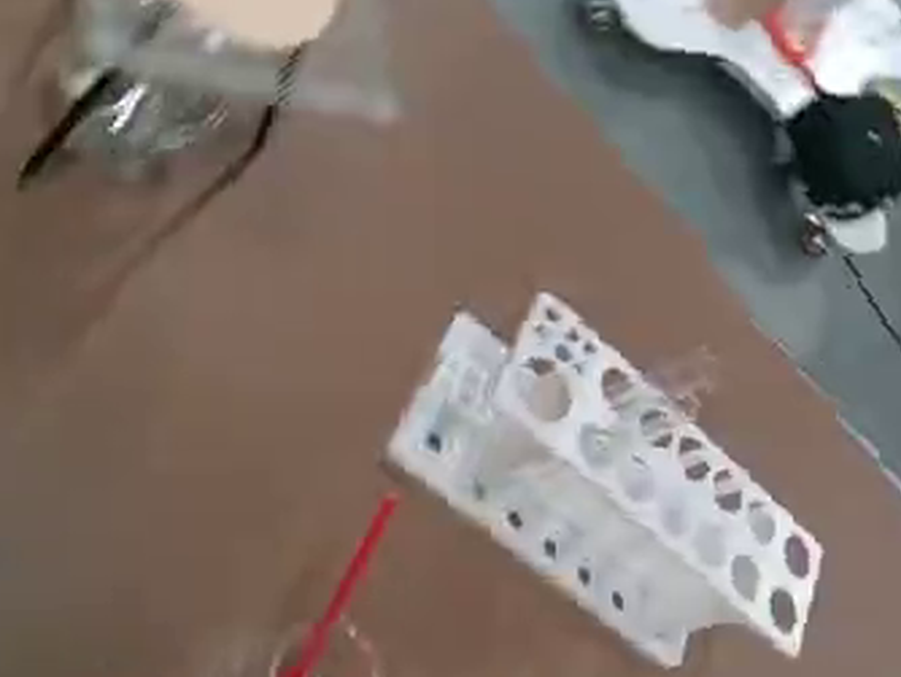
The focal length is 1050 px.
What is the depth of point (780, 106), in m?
2.09
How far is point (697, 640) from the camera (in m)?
0.64
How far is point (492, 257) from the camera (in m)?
0.61
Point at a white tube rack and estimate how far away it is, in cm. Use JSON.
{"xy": [548, 440], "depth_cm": 47.4}
